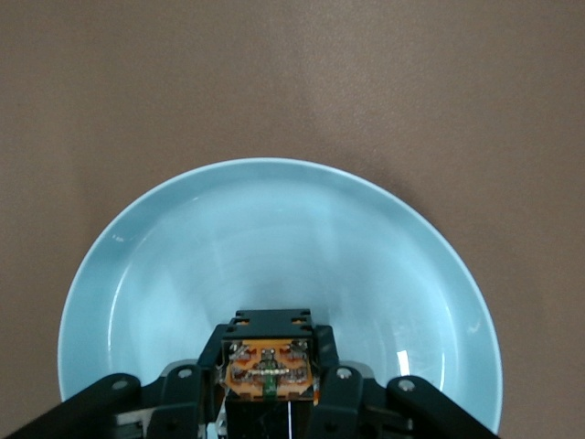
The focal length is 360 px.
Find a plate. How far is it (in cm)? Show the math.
Position in the image: (249, 233)
Edge pixels: (77, 271), (484, 302)
Size in the image = sqrt((484 - 77)**2 + (302 - 271)**2) = 408 px
Actual size ~ 16.7 cm
Distance = focal length * actual size / size in the image = 360 * 16.7 / 408 = 14.7 cm
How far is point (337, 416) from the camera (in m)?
0.089
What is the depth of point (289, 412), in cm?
13.1
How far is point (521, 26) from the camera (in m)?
0.143
